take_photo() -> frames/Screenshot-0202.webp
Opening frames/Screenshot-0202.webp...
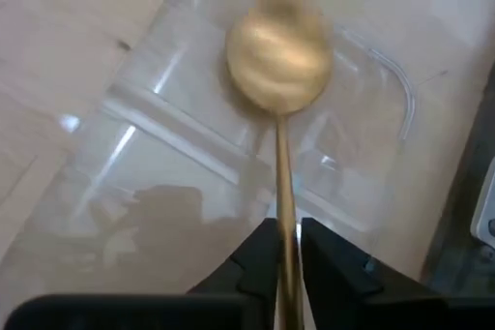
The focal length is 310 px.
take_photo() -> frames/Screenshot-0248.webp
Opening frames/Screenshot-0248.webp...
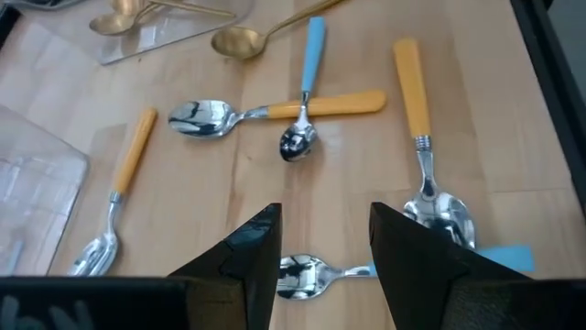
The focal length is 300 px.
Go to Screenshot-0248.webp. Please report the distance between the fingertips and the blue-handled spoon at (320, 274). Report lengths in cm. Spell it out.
ten centimetres
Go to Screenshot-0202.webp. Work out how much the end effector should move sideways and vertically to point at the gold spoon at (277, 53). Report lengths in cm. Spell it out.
zero centimetres to the left and six centimetres up
